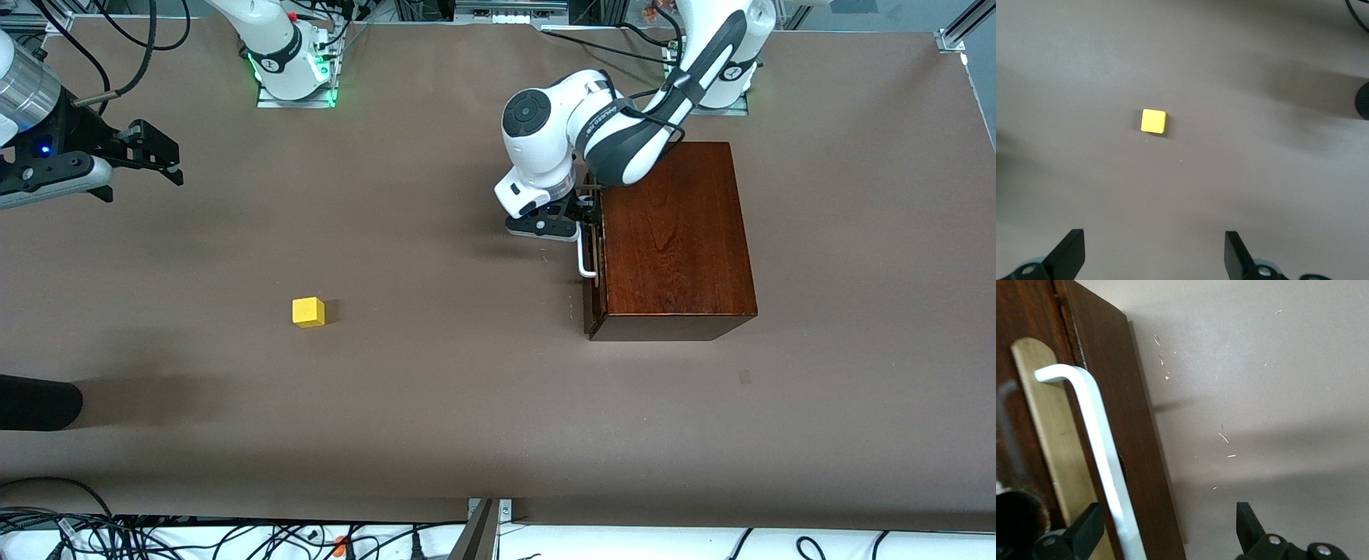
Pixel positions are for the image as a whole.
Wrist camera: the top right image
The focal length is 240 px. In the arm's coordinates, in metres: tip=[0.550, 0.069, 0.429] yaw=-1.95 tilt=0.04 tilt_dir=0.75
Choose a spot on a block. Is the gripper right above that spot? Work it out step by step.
Block: pixel (1153, 120)
Where the gripper would land: (1173, 156)
Offset right in the image ≈ -0.043 m
Offset up in the image ≈ 0.088 m
Image right, in the arm's axes = (cos(yaw), sin(yaw)) = (cos(-1.95), sin(-1.95)) = (-0.370, -0.929)
Image up, in the arm's axes = (-sin(yaw), cos(yaw)) = (0.929, -0.370)
Move = offset right * image right + offset up * image up = -0.043 * (-0.370, -0.929) + 0.088 * (0.929, -0.370) = (0.098, 0.007) m
Goal = tip + move = (0.550, 0.069) + (0.098, 0.007) = (0.648, 0.076) m
Length of the move = sqrt(0.098^2 + 0.007^2) = 0.098 m
Lined up (within 0.02 m)? 0.098 >= 0.02, so no
